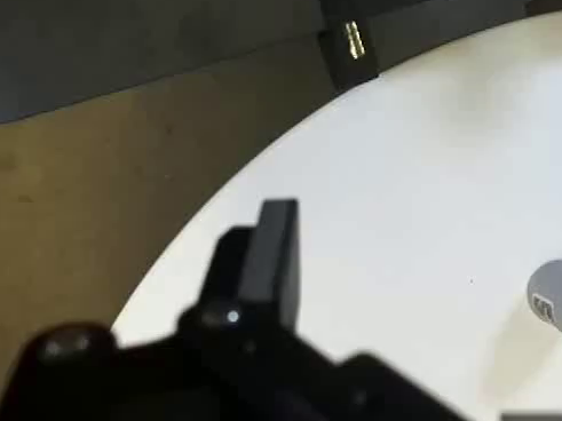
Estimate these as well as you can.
Q: Tell me how far into the scene point (119, 82) sits, measured from the camera. Reply in plain English.
A: About 0.501 meters.
Q: Tell me how far into the scene point (58, 325) sits, measured from the camera. Reply in plain English.
A: About 1.453 meters.
Q: Tell me how far into the scene point (277, 119) sits, measured from the camera. Reply in plain English.
A: About 1.391 meters.
Q: Tell me how far into the scene point (142, 299) sits, measured from the camera. Reply in plain English.
A: About 0.588 meters.
Q: Tell me how far into the scene point (96, 352) sits, measured from the camera. Reply in plain English.
A: About 0.110 meters.
Q: Tell me how far into the scene point (448, 318) sits, measured from the camera. Reply in plain English.
A: About 0.582 meters.
Q: Need depth of point (347, 45) from the camera. Reply in plain English.
A: The camera is 0.482 meters from point (347, 45).
